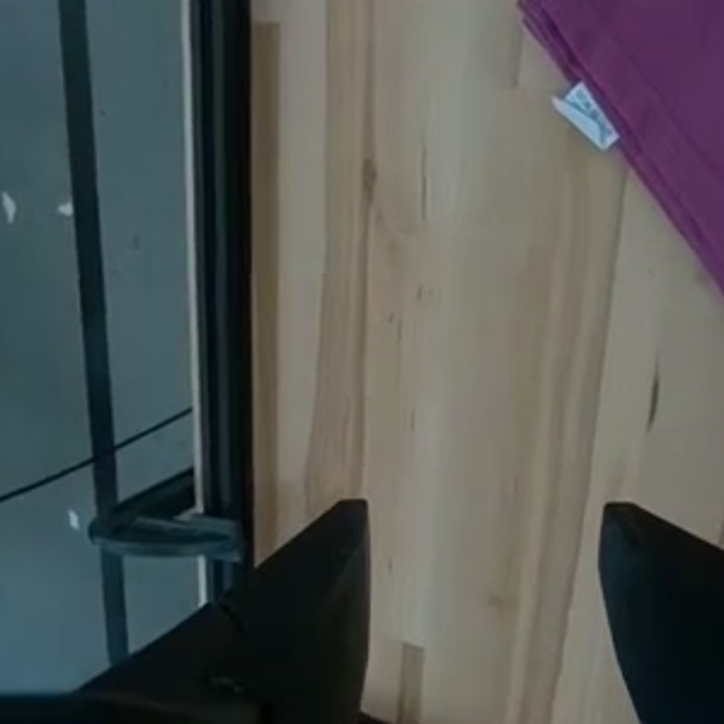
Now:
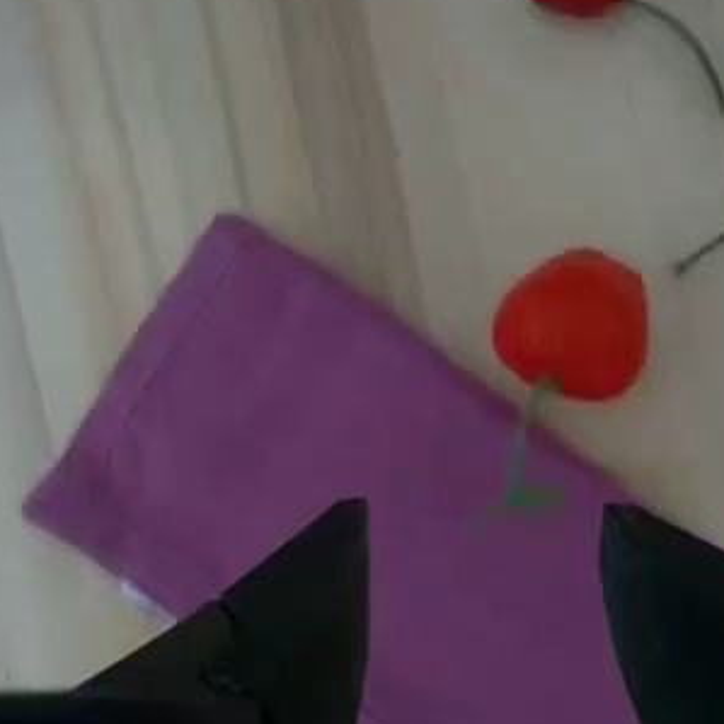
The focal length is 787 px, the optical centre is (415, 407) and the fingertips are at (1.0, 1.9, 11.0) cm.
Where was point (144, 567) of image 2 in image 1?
[605, 71]
